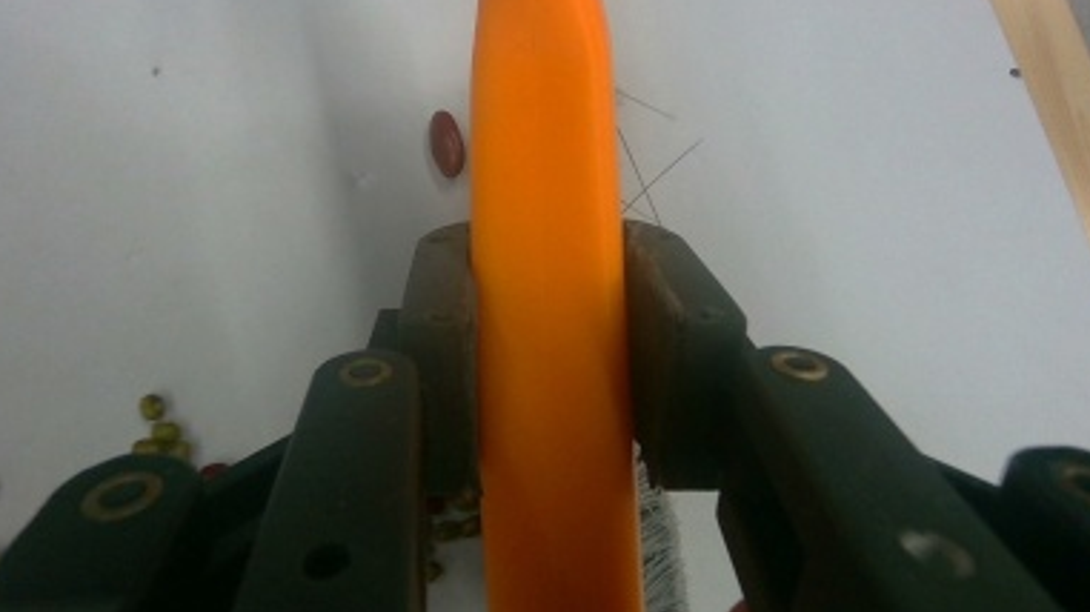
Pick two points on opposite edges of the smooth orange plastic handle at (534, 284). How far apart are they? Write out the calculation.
Actual size ~ 2.1 cm
Edges: (476, 287), (624, 280)
Apparent size = sqrt((624 - 476)**2 + (287 - 280)**2) = 148 px
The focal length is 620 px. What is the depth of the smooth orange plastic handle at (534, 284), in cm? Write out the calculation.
Depth = focal length * actual size / apparent size = 620 * 2.1 / 148 = 8.8 cm
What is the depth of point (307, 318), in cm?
12.8
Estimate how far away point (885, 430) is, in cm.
6.2
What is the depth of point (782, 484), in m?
0.061
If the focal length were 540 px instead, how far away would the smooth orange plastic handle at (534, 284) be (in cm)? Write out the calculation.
Depth = focal length * actual size / apparent size = 540 * 2.1 / 148 = 7.7 cm
